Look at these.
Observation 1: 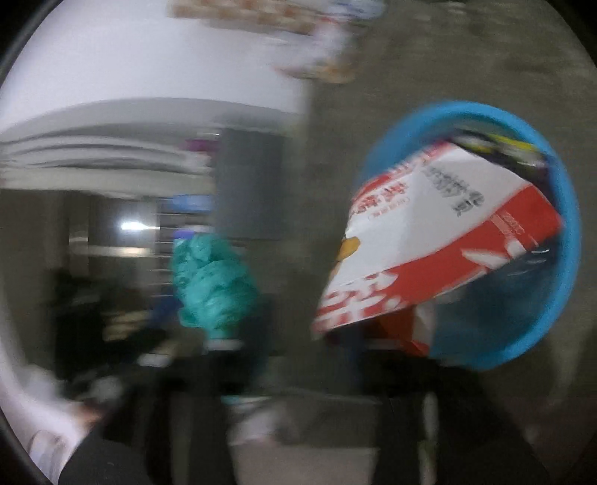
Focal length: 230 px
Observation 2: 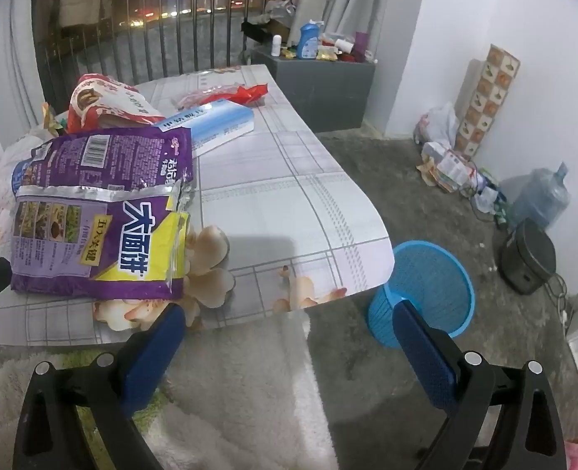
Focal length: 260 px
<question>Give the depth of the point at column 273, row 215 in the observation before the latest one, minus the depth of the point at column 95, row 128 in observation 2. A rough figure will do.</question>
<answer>0.85 metres.</answer>
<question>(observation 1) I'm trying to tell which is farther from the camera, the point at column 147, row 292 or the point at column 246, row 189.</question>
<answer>The point at column 147, row 292.</answer>
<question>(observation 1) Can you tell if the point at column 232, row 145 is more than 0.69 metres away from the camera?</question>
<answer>Yes.</answer>
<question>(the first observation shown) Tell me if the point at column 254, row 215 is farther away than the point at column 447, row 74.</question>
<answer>Yes.</answer>
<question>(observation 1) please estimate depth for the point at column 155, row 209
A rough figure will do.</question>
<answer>2.05 metres.</answer>
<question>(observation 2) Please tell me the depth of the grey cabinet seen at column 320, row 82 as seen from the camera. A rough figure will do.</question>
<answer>1.01 metres.</answer>
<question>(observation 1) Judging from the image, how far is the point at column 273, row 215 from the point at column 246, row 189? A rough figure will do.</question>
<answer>0.17 metres.</answer>
